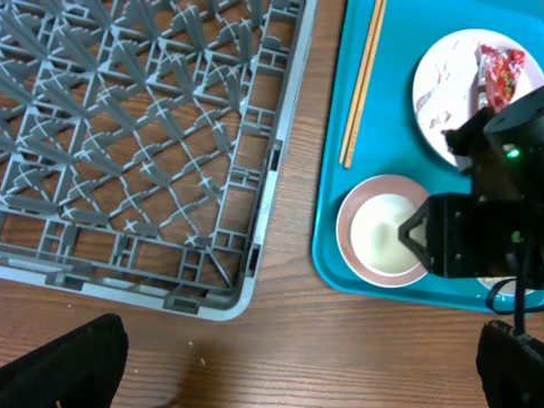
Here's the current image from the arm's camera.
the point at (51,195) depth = 15.7 in.
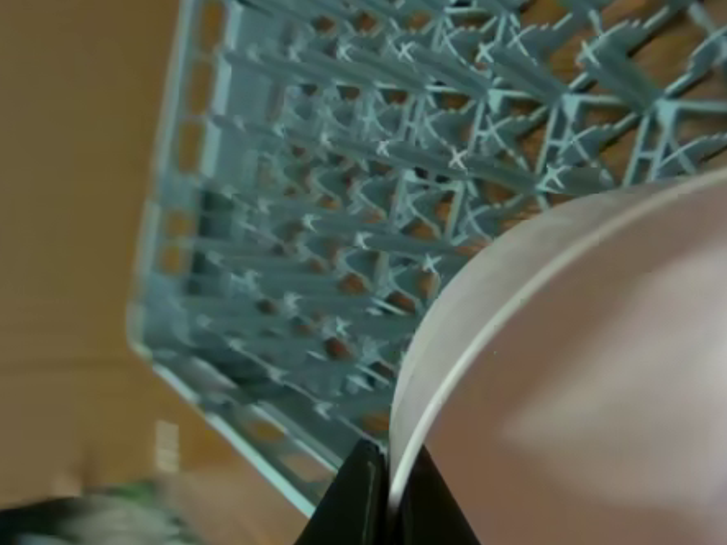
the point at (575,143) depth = 11.7 in.
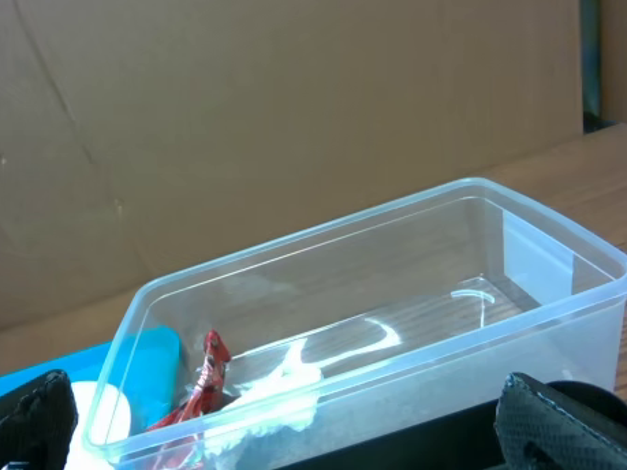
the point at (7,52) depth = 19.0 in.
